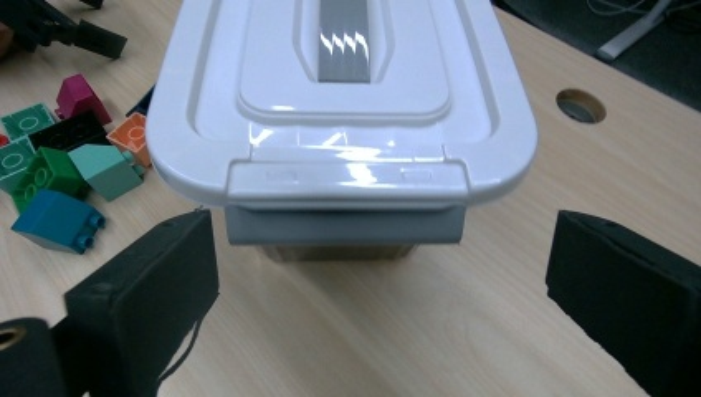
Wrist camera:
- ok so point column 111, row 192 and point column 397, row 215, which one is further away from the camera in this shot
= point column 111, row 192
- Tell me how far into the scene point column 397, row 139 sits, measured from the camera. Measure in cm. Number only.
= 15.8
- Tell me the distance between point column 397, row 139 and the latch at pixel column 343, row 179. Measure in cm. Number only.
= 3.6
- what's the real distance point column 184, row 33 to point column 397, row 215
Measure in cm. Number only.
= 13.7
